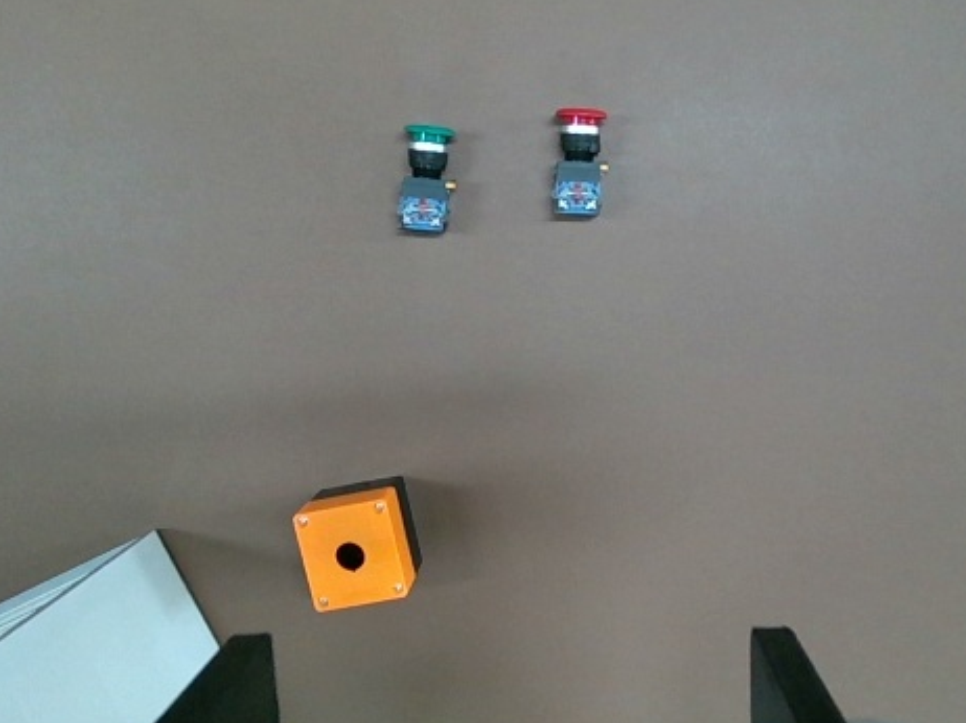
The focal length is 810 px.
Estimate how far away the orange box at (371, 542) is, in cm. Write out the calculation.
Actual span ≈ 8.5 cm
Endpoints: (302, 556), (414, 534)
Apparent span = √((414 - 302)² + (556 - 534)²) = 114 px
Distance = focal length × actual span / apparent span = 810 × 8.5 / 114 = 60.4 cm
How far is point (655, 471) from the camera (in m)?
0.66
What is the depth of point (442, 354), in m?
0.65
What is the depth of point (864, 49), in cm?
60.7
